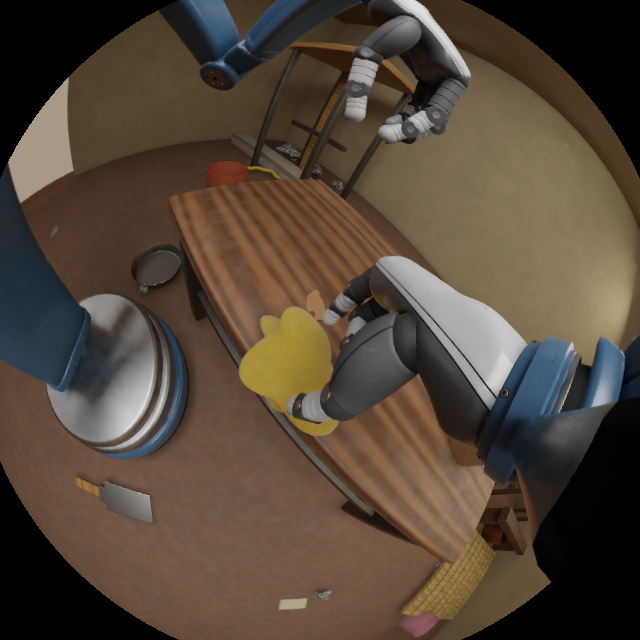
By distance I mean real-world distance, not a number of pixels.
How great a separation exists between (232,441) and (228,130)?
11.326ft

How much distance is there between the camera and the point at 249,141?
187.0 centimetres

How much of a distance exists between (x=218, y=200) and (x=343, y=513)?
4.188 ft

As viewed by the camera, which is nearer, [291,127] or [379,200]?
[379,200]

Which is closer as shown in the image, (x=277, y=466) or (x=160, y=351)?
(x=160, y=351)

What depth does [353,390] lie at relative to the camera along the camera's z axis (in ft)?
0.371

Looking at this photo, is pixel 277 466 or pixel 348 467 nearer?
pixel 348 467

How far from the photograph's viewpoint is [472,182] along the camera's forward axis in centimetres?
134.9

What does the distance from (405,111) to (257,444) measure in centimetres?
103.2

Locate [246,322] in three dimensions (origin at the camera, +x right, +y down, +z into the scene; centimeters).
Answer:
(-11.9, 0.4, 32.9)

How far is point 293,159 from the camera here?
6.842 ft

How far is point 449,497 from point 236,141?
3433 mm

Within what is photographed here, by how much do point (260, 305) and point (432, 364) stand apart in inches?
12.48

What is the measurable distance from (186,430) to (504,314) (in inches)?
108.56

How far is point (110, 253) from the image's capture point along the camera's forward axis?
76.7 centimetres

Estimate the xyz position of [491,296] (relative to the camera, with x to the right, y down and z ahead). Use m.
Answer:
(1.824, -0.250, 1.714)

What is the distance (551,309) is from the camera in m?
1.198

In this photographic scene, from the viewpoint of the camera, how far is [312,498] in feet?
2.226

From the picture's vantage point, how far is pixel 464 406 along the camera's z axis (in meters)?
0.061

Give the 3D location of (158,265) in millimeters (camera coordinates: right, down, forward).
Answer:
(-878, -296, 885)

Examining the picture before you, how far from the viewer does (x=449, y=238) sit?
1.819 metres

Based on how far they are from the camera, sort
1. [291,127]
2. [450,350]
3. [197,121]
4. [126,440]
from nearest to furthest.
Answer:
[450,350], [126,440], [197,121], [291,127]

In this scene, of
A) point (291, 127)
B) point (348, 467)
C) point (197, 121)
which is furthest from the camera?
point (291, 127)
